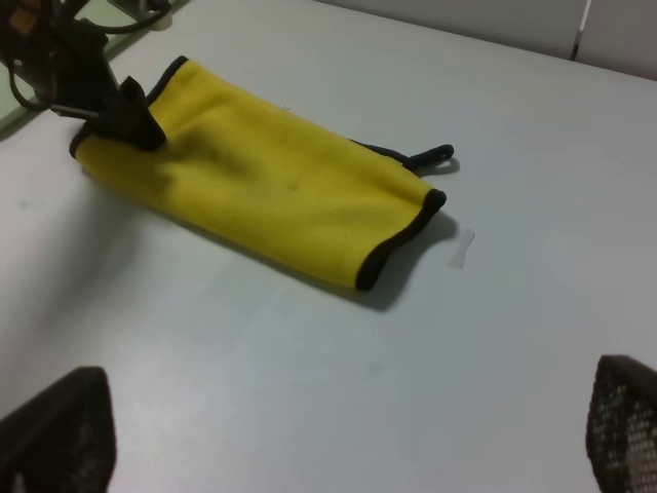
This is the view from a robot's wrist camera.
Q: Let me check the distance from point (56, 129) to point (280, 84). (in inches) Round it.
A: roughly 9 inches
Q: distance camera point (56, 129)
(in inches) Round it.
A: roughly 23 inches
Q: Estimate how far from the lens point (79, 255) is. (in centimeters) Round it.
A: roughly 49 centimeters
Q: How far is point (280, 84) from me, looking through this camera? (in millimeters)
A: roughly 630 millimeters
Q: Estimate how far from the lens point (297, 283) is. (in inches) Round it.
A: roughly 18 inches
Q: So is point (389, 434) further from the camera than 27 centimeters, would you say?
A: yes
